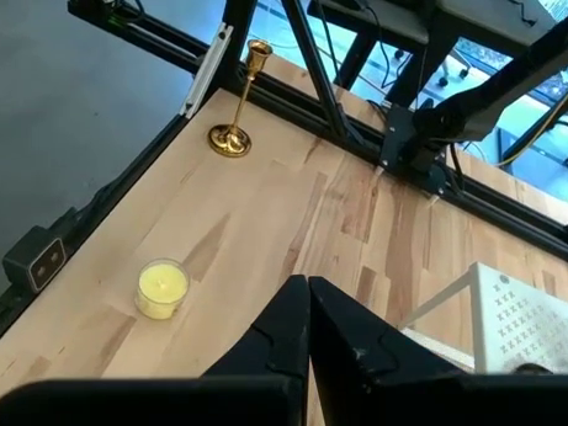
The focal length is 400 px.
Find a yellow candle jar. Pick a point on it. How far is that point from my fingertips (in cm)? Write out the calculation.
Where the fingertips would meet: pixel (313, 290), depth ≈ 10.9 cm
Yellow candle jar: pixel (164, 282), depth ≈ 40.0 cm
Ahead = object depth - fingertip depth = 40.0 - 10.9 = 29.1 cm
Right of the fingertips ≈ -12.1 cm
Down from the fingertips ≈ 4.2 cm
Distance = √(ahead² + right² + down²) = √(29.1² + (-12.1)² + 4.2²) = 31.8 cm
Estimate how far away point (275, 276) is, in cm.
49.5
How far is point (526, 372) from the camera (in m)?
0.326
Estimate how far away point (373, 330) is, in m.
0.072
